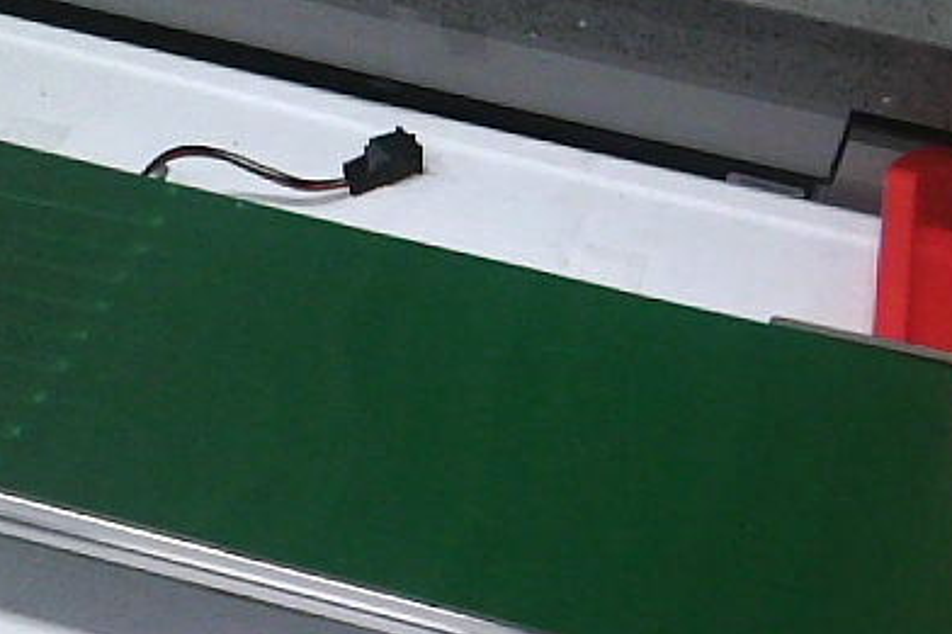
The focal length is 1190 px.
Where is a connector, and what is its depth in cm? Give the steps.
Pixel: (394, 154)
Opposite edges: (346, 175), (418, 146)
Apparent size = √((418 − 346)² + (175 − 146)²) = 78 px
True size ≈ 3.7 cm
Depth = focal length × true size ÷ apparent size = 1190 × 3.7 ÷ 78 = 56.4 cm
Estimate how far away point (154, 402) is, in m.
0.380
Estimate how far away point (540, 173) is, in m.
0.583
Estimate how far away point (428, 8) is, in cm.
55.4
